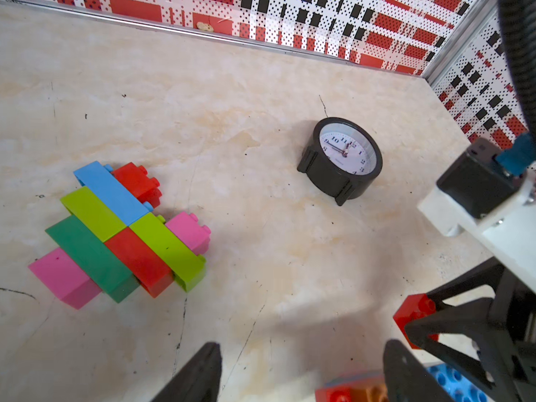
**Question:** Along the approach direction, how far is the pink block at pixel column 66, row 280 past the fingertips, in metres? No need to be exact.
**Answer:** 0.07

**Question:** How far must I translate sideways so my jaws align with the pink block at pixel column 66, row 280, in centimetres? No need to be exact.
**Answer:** left by 16

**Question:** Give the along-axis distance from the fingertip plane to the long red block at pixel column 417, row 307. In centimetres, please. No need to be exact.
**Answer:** 9

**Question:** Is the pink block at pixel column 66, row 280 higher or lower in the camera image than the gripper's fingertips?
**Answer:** higher

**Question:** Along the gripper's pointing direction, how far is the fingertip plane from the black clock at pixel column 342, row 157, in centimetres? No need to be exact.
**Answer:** 27

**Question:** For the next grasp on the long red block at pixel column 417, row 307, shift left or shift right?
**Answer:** right

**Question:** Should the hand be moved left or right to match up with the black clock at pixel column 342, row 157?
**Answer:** right

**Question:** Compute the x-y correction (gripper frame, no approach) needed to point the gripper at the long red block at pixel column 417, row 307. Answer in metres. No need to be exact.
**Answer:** right by 0.10 / down by 0.07

